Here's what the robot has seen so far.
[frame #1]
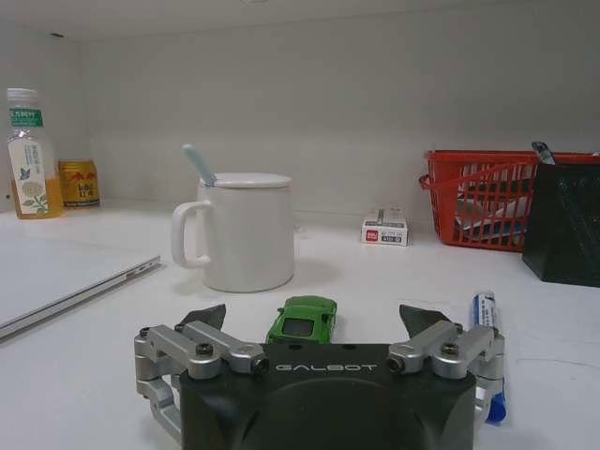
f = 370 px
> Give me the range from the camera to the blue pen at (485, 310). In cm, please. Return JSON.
{"answer_cm": 25.8}
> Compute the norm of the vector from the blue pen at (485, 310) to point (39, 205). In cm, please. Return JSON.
{"answer_cm": 64.7}
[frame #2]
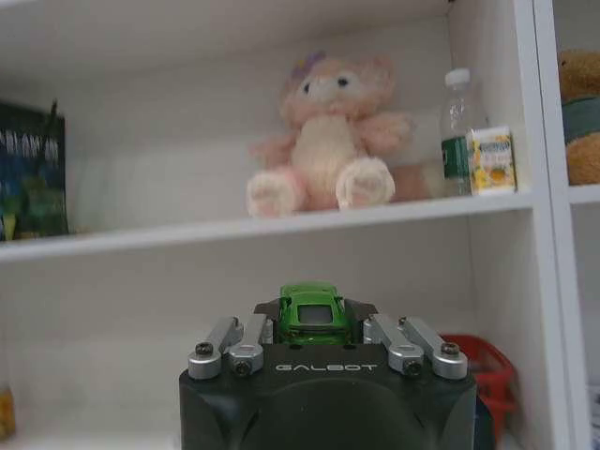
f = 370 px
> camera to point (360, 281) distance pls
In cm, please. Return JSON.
{"answer_cm": 66.0}
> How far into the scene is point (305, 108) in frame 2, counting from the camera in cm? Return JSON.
{"answer_cm": 56.4}
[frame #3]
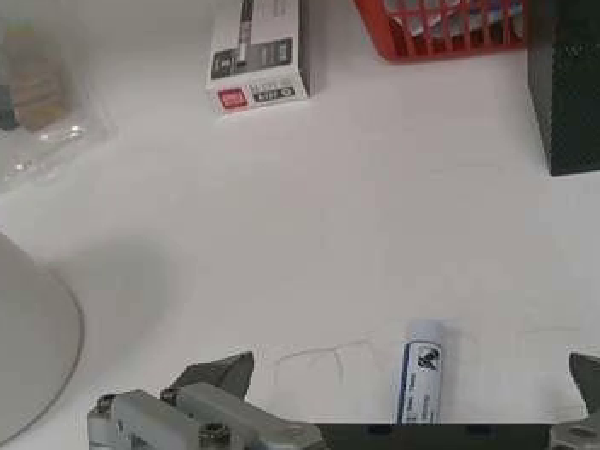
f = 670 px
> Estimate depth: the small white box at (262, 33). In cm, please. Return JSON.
{"answer_cm": 41.1}
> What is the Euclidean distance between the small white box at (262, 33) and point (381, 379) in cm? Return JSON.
{"answer_cm": 23.3}
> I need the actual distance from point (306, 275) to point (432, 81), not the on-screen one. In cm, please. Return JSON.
{"answer_cm": 14.3}
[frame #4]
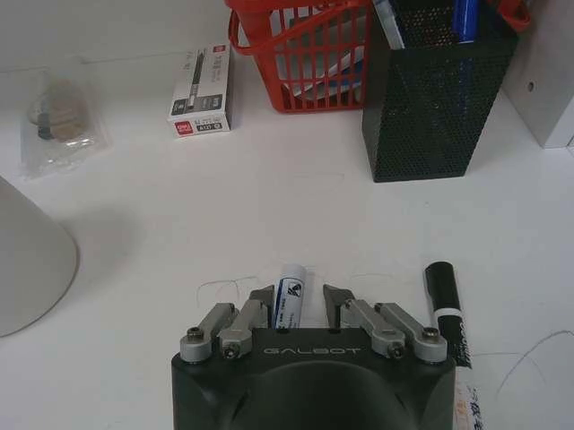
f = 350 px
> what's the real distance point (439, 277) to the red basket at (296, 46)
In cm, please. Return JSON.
{"answer_cm": 20.8}
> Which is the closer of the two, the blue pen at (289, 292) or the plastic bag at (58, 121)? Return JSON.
{"answer": "blue pen"}
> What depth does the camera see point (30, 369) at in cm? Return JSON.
{"answer_cm": 22.1}
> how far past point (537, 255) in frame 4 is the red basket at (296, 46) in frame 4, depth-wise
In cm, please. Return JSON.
{"answer_cm": 5.5}
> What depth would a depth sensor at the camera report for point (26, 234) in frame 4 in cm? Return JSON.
{"answer_cm": 22.0}
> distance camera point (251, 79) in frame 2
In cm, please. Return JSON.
{"answer_cm": 67.4}
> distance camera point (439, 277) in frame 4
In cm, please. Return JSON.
{"answer_cm": 21.3}
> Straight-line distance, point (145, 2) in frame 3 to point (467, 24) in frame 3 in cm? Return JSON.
{"answer_cm": 26.6}
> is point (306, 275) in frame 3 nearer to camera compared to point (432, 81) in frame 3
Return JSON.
{"answer": true}
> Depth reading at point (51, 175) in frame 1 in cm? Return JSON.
{"answer_cm": 60.3}
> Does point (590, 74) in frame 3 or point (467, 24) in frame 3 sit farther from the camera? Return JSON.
{"answer": "point (467, 24) in frame 3"}
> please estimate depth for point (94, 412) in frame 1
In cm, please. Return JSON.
{"answer_cm": 18.0}
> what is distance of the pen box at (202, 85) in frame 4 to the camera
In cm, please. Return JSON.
{"answer_cm": 36.2}
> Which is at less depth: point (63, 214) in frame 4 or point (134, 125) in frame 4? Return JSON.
{"answer": "point (63, 214) in frame 4"}
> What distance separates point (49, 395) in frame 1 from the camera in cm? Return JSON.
{"answer_cm": 19.3}
